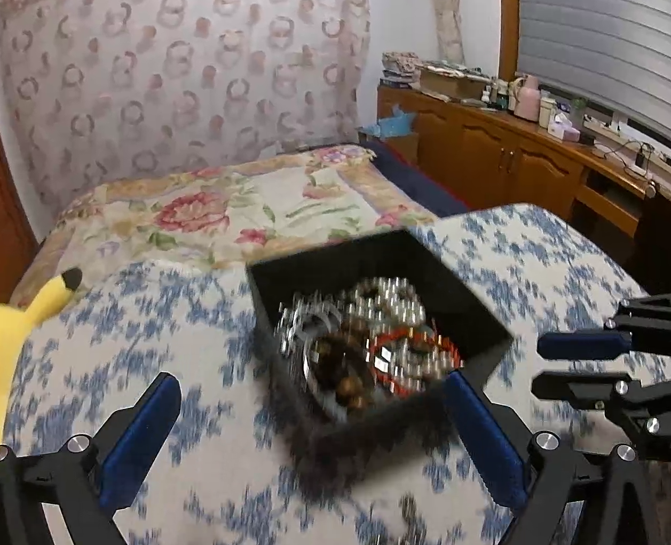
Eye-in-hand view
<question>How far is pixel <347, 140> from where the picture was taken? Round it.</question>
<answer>Around 214 centimeters.</answer>
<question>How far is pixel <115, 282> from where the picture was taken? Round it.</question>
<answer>Around 55 centimeters.</answer>
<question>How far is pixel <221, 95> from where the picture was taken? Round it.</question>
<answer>Around 166 centimeters.</answer>
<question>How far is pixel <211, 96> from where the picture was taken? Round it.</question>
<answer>Around 164 centimeters.</answer>
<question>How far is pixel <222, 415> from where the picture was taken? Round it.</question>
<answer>Around 19 centimeters.</answer>
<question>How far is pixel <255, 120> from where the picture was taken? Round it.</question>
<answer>Around 184 centimeters.</answer>
